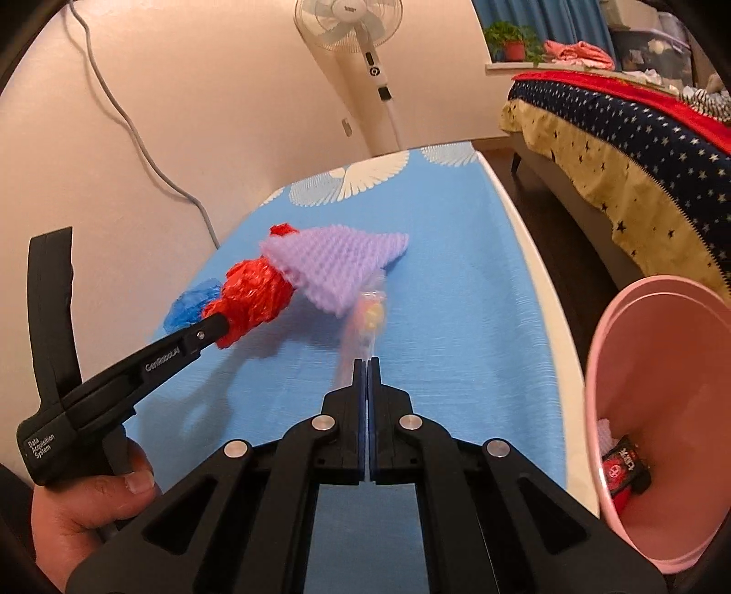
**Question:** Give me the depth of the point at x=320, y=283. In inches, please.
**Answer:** 7.8

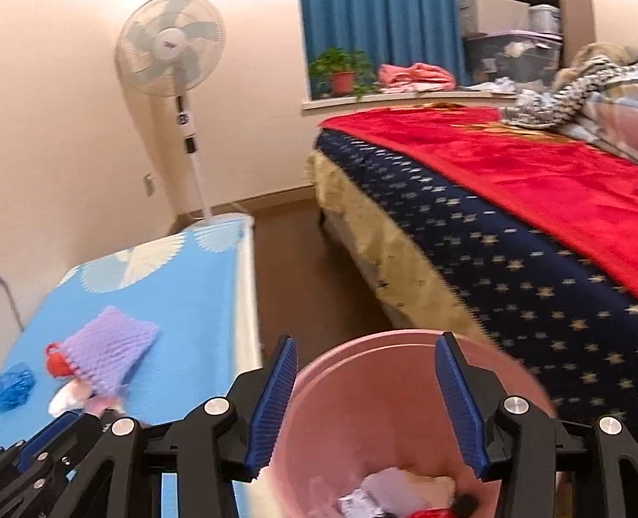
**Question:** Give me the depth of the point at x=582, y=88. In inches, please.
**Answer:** 19.0

